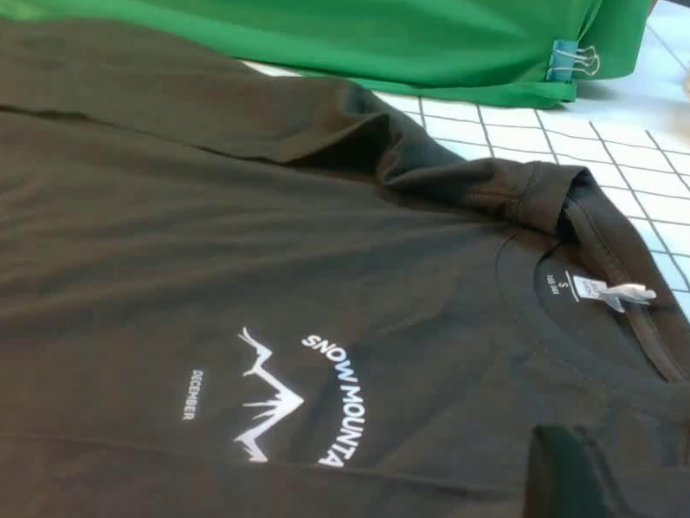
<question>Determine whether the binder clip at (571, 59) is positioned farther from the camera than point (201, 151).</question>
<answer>Yes.</answer>
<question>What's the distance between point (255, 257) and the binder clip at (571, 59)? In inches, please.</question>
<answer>13.4 in.</answer>
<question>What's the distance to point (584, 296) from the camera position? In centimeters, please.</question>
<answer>43.5 cm.</answer>
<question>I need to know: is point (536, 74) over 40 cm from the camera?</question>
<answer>Yes.</answer>
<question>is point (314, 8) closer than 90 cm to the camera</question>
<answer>Yes.</answer>
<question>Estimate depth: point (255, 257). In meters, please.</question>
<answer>0.418 m.</answer>
